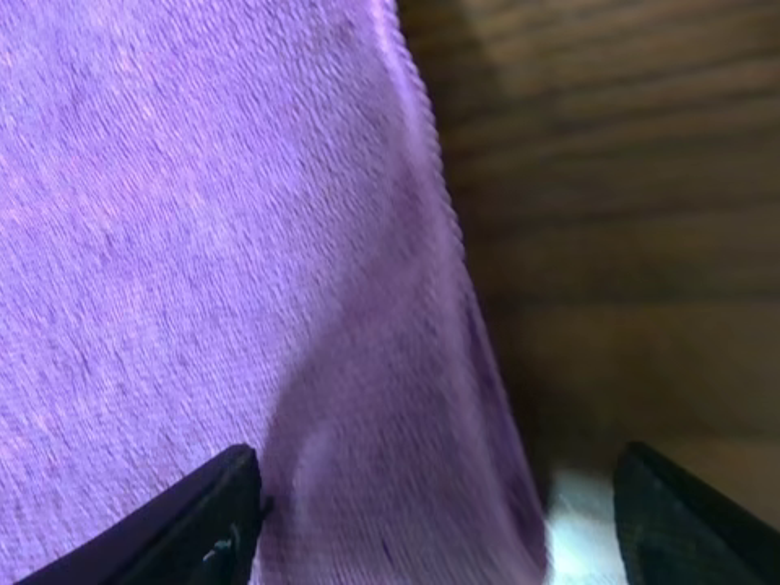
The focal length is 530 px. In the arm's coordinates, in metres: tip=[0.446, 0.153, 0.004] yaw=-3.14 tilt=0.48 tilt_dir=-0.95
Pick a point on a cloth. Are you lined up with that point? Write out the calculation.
Cloth: at (195, 293)
Going straight down, the gripper lands at: (435, 477)
Gap right in the image ≈ -0.054 m
Gap up in the image ≈ 0.032 m
Image right, in the arm's axes = (cos(yaw), sin(yaw)) = (cos(-3.14), sin(-3.14)) = (-1.000, -0.002)
Image up, in the arm's axes = (-sin(yaw), cos(yaw)) = (0.002, -1.000)
Move = gap right · image right + gap up · image up = -0.054 · (-1.000, -0.002) + 0.032 · (0.002, -1.000) = (0.054, -0.032) m
Goal = tip + move = (0.446, 0.153) + (0.054, -0.032) = (0.500, 0.121) m
Distance to move = √(0.054² + (-0.032)²) = 0.063 m
Lined up (within 0.02 m)? 0.063 ≥ 0.02, so no
